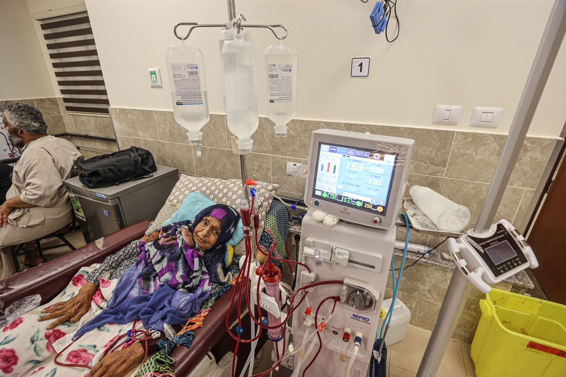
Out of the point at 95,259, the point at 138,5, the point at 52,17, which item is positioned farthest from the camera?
the point at 52,17

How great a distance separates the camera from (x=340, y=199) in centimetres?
93

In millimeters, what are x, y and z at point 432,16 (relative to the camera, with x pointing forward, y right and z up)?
(1207, 674, 780)

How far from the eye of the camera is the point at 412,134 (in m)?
1.39

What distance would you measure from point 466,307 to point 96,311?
6.62ft

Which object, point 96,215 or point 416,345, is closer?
point 416,345

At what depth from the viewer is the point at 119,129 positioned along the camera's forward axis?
2402 mm

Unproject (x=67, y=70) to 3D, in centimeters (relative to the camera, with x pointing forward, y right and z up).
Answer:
(282, -227, 125)

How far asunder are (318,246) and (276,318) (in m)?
0.31

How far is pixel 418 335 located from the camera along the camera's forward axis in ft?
5.56

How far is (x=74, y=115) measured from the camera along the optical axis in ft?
9.85

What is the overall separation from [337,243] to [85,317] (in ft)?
4.16

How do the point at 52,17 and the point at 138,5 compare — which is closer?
the point at 138,5

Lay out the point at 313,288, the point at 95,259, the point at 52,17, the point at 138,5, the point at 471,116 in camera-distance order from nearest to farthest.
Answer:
the point at 313,288 < the point at 471,116 < the point at 95,259 < the point at 138,5 < the point at 52,17

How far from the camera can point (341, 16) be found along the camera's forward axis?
4.45ft

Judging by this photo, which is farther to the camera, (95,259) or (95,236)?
(95,236)

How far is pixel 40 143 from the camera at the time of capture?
201cm

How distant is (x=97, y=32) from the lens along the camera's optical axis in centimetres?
215

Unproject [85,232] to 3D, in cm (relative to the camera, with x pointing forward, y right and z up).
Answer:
(217, -160, -35)

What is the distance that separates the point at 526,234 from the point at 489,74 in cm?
89

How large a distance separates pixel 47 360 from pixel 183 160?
4.75ft

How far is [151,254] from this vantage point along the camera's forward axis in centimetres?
145

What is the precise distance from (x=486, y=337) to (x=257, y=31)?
2.08 metres
